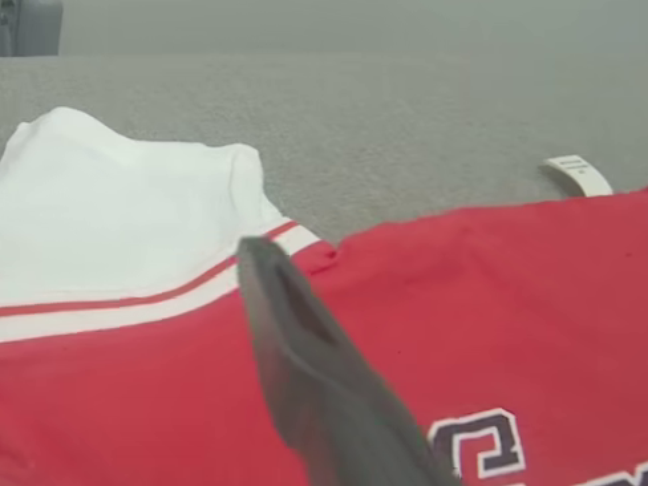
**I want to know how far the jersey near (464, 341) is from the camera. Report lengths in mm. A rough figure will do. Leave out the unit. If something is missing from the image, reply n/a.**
298

